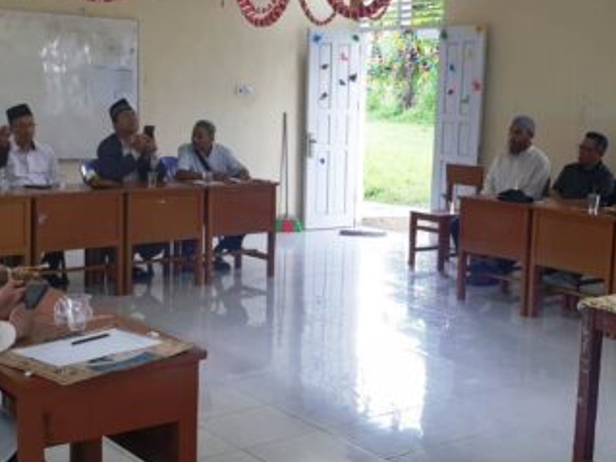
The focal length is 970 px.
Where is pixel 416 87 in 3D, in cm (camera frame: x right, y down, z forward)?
(160, -212, 1434)

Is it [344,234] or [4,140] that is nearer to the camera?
[4,140]

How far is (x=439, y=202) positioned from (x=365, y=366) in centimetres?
442

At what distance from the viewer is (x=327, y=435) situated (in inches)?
154

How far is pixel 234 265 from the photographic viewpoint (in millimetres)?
7577

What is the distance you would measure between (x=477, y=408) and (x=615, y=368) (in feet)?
3.62

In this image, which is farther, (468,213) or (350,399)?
(468,213)

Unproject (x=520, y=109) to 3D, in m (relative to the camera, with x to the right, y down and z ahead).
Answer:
(1.86, -1.06, 8.44)

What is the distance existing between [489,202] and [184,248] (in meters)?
2.39

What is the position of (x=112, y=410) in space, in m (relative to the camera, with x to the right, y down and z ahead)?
(-0.46, 0.43, 2.32)

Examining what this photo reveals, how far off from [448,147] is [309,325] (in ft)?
12.5

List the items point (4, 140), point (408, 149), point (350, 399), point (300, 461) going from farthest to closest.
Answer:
point (408, 149)
point (4, 140)
point (350, 399)
point (300, 461)

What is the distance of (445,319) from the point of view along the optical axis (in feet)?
19.8

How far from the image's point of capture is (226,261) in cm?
775

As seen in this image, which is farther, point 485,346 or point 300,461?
point 485,346

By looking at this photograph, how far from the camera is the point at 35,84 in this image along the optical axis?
8.02 m

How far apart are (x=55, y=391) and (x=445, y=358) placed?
10.5 ft

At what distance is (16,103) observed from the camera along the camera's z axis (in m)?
7.93

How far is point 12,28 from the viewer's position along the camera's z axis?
7.84 m

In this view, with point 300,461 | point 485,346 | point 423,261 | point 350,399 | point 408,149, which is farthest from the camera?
point 408,149

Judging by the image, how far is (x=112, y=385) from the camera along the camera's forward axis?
2.30 m

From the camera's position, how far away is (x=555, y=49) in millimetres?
8083

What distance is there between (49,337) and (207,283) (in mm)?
4395
